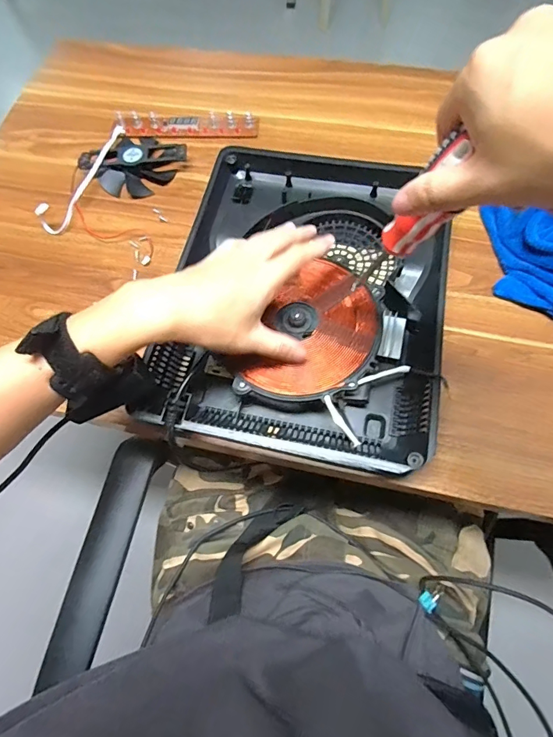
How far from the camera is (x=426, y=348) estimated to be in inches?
16.03

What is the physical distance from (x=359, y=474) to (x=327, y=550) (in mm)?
145

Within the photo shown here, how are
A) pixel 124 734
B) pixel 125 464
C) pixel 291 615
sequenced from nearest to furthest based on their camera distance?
1. pixel 124 734
2. pixel 291 615
3. pixel 125 464

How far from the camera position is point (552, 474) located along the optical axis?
402 mm

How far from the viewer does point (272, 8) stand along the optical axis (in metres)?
2.031

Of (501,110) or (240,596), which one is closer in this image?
(501,110)

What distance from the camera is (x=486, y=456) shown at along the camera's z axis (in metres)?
0.413

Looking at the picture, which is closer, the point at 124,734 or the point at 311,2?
the point at 124,734

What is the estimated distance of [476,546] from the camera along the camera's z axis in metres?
0.520

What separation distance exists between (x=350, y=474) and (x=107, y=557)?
28.8 centimetres

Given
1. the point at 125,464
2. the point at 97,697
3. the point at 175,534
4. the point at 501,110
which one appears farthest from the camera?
the point at 175,534

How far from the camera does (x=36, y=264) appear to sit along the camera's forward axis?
0.532m

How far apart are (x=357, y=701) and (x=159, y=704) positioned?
0.510ft

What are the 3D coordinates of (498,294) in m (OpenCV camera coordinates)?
(0.246, -0.082, 0.477)

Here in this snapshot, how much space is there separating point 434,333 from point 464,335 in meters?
0.076

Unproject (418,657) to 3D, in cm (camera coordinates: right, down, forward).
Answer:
(14.4, 29.4, 43.8)

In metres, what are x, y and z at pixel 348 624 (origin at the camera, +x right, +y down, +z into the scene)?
(0.071, 0.252, 0.423)

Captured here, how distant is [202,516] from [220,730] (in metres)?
0.284

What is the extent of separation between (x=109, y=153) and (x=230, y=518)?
1.662 ft

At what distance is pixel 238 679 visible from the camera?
0.344 metres

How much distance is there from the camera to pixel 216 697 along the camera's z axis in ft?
1.046

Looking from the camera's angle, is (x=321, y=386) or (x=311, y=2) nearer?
(x=321, y=386)

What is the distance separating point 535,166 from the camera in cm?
17.0
